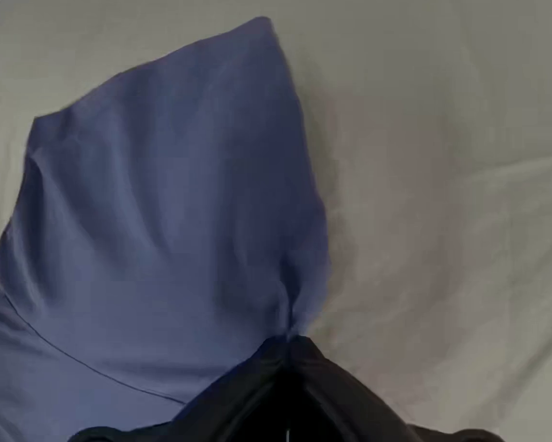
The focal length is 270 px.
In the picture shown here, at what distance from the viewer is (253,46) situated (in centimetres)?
13.5

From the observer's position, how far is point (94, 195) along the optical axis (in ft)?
0.47

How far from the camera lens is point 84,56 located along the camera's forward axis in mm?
147

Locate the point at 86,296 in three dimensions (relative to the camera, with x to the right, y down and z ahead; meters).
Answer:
(-0.120, 0.047, 0.143)

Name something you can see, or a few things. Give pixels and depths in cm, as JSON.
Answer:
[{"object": "fabric", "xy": [160, 198], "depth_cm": 14.1}]

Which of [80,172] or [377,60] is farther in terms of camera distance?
[80,172]

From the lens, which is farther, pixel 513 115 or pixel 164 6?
pixel 164 6

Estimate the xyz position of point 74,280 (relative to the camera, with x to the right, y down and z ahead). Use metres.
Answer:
(-0.131, 0.038, 0.145)

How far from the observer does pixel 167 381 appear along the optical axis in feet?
0.45

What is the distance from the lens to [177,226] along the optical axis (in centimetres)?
14.1

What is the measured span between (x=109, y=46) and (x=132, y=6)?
4.4 cm

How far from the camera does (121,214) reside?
5.59 inches

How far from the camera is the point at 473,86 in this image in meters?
0.12

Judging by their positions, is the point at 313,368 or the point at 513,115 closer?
the point at 313,368

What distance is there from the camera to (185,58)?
13.9 cm

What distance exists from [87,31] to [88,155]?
11.8 cm

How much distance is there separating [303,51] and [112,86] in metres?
0.12

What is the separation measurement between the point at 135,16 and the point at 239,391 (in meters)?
0.23
